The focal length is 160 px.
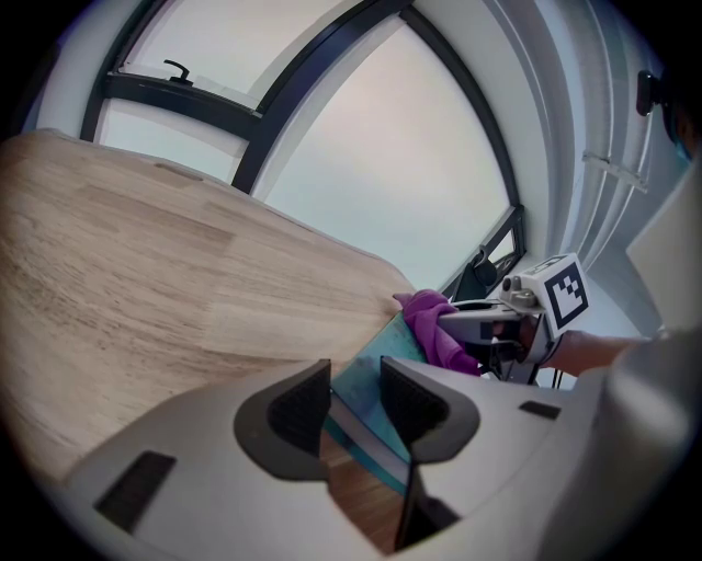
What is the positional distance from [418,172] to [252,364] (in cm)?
96.2

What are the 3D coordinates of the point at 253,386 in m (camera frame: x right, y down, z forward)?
(-0.046, 0.050, 0.063)

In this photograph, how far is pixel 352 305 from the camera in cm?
22.6

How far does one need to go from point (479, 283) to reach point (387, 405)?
99.9 centimetres

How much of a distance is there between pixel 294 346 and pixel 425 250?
1.12 meters

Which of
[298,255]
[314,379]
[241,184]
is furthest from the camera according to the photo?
[241,184]

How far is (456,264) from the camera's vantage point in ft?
4.15

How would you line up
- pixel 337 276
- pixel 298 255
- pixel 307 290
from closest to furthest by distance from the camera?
pixel 307 290 → pixel 298 255 → pixel 337 276

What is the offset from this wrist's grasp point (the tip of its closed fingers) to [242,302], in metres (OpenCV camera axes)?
(-0.098, -0.034, 0.012)

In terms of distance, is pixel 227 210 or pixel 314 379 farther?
pixel 227 210

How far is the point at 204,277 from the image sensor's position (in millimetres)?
113

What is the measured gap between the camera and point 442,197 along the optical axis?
84.8 centimetres

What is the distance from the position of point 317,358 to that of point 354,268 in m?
0.23

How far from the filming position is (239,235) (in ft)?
0.61

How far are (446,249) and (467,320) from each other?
3.821 feet

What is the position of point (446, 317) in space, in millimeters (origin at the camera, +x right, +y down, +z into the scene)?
(105, 42, 165)

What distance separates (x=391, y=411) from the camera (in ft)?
0.30

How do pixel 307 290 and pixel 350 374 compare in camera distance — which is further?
pixel 307 290

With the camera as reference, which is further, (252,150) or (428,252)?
(428,252)

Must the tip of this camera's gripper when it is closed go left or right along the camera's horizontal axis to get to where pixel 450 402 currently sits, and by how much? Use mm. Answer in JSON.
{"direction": "right", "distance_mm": 31}

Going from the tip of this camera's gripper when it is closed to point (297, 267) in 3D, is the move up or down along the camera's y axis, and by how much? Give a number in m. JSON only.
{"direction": "up", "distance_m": 0.069}

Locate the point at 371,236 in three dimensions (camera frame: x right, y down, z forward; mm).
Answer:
(108, -240, 897)

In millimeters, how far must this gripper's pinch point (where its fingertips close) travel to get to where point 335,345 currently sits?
48

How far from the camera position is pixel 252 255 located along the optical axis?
17.5cm

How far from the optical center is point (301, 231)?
317 mm

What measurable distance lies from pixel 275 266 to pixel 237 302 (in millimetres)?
76

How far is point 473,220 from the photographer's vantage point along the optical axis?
1015 millimetres
